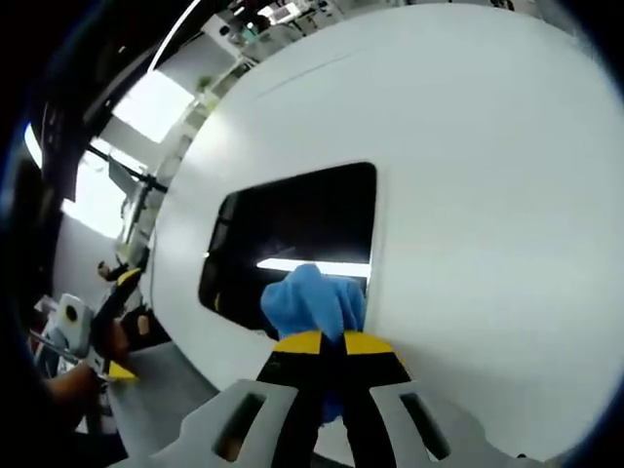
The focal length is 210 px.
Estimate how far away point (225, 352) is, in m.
0.185
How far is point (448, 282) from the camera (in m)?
0.110
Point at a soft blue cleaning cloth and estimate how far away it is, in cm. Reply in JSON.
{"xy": [308, 301], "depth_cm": 11.1}
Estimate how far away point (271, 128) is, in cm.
29.5
